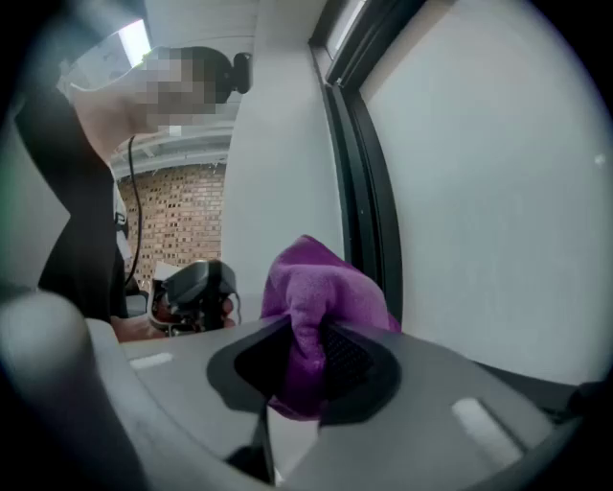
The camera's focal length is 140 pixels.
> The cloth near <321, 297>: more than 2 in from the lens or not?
yes
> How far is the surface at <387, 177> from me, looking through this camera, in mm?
Estimated at 288 mm.
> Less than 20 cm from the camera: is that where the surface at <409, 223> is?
no
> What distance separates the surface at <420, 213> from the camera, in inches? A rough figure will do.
I'd estimate 9 in.
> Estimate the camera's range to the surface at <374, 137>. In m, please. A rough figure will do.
It's roughly 0.30 m from the lens.
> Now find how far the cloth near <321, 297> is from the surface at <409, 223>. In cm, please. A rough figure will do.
Roughly 27 cm in a straight line.
